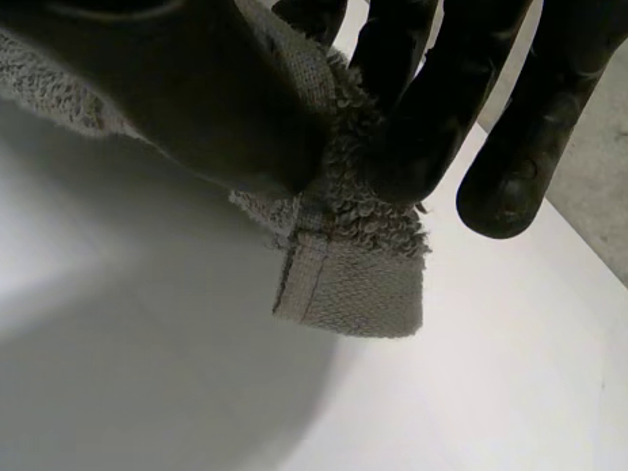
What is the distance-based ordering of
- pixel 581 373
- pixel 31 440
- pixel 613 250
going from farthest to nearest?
pixel 613 250, pixel 581 373, pixel 31 440

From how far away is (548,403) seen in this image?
326 mm

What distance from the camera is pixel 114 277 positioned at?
19.1 cm

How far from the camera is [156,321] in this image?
0.190 m

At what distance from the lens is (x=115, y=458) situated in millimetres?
155

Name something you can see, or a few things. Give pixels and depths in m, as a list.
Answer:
- bench [106,449]: 0.154 m

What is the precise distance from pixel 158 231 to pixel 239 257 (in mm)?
38

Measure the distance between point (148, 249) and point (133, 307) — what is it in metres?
0.028

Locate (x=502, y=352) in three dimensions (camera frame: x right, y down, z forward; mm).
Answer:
(118, 73, 329)

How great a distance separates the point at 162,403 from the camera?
0.173m

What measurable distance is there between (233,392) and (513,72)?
542 mm

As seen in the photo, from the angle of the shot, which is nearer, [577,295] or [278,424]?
[278,424]

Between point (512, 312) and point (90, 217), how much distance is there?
0.287 meters

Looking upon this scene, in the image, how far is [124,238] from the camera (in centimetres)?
20.4

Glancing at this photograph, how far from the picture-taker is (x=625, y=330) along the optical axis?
51.3 cm

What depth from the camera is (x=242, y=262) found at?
235mm

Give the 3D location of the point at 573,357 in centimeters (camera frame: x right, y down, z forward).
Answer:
(19.4, 9.2, 39.2)

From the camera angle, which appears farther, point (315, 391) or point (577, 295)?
point (577, 295)
